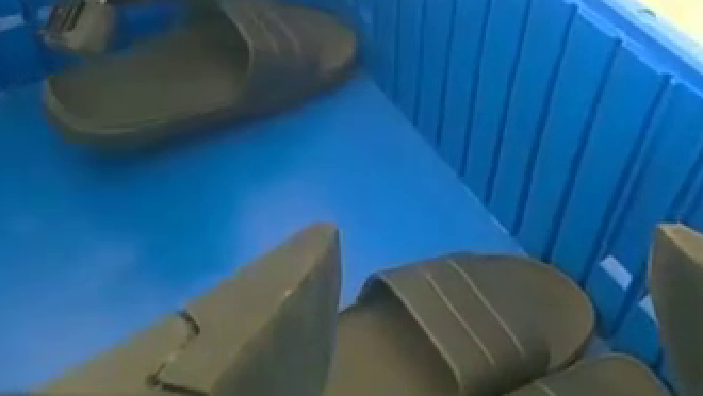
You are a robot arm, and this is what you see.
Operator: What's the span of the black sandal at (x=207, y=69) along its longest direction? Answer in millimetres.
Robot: ~236 millimetres
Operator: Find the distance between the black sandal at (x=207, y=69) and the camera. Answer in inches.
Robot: ~21.0 inches
